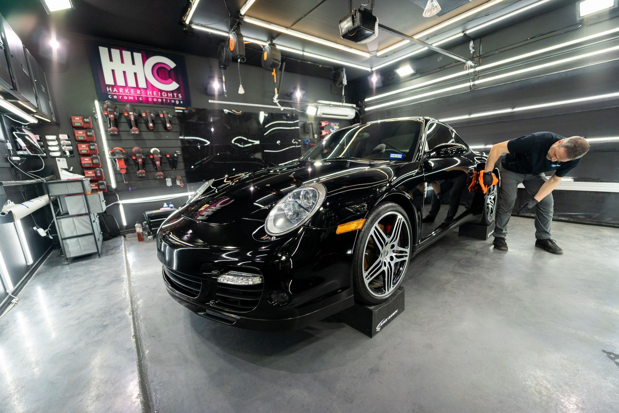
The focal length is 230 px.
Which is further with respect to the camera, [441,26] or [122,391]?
[441,26]

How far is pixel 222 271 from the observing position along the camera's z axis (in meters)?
1.04

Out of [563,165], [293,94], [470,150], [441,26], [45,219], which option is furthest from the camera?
[293,94]

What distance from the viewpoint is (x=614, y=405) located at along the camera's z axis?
924 millimetres

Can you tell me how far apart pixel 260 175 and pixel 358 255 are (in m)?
0.93

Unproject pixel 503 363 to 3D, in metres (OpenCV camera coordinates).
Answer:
(0.93, 0.76, 1.13)

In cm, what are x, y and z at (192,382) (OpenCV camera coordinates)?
(-55, 82, 110)

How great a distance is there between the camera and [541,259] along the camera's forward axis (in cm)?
228

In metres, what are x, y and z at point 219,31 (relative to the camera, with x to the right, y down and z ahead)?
(-1.39, -2.68, 3.60)

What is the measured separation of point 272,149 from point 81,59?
129 inches

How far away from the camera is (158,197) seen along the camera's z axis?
4180mm

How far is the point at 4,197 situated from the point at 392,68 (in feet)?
22.6

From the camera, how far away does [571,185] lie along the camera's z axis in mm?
3525

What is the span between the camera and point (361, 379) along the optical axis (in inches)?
42.3

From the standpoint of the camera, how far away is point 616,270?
202cm

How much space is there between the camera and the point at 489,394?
0.98m

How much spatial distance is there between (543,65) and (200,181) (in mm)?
6184

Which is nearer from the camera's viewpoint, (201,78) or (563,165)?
(563,165)

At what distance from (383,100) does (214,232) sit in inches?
258

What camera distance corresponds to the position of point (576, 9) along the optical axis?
11.3 ft

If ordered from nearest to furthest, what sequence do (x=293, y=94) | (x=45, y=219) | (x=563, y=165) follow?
(x=563, y=165) → (x=45, y=219) → (x=293, y=94)

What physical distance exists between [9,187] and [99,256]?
1039 millimetres
